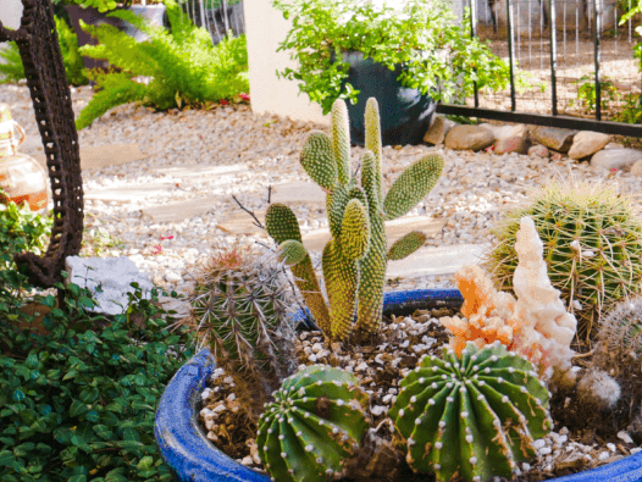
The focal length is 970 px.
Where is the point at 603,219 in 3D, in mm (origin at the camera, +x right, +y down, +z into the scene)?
(449, -35, 1511)

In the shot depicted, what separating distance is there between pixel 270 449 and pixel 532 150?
4.49 meters

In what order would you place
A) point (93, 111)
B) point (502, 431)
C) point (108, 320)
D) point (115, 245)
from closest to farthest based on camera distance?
point (502, 431) → point (108, 320) → point (115, 245) → point (93, 111)

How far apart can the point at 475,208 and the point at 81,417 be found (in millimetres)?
2550

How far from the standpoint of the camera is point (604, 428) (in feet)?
4.22

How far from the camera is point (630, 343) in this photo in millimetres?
1261

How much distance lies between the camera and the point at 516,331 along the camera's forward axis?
4.16ft

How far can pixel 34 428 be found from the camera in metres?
2.02

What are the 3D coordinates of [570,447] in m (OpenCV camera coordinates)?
(0.32, 0.27, 1.22)

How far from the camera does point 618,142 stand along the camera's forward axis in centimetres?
510

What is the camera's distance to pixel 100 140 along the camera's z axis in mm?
6510

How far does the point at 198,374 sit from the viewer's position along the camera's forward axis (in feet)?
4.85

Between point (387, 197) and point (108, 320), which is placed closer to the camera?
point (387, 197)

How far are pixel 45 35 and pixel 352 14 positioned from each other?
2815 mm

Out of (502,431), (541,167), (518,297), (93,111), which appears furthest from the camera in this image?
(93,111)

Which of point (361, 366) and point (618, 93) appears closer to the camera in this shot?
point (361, 366)

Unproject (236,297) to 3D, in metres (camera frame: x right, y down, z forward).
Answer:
(-0.11, 0.08, 1.32)

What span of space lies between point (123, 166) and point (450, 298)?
4227 mm

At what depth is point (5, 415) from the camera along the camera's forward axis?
2.12m

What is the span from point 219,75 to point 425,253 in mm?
3656

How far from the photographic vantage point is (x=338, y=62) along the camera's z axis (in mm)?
5341

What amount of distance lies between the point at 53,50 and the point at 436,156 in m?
1.91

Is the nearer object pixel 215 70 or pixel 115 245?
pixel 115 245
